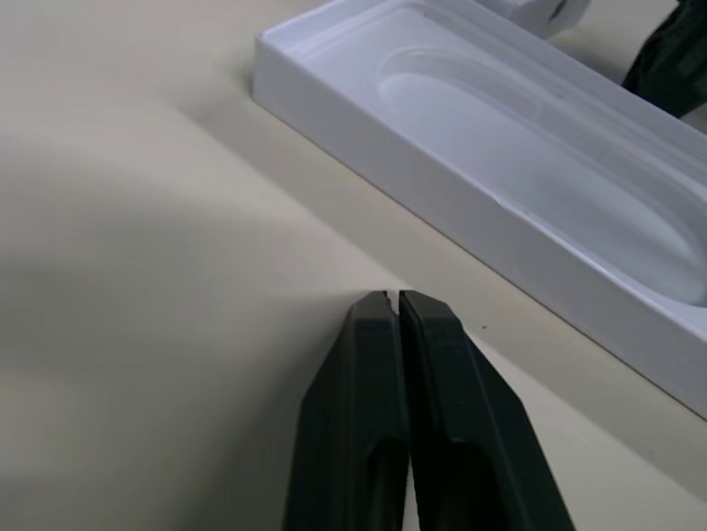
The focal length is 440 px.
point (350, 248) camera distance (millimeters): 108
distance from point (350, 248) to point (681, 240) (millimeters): 109
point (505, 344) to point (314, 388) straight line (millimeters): 55
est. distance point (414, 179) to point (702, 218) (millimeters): 98
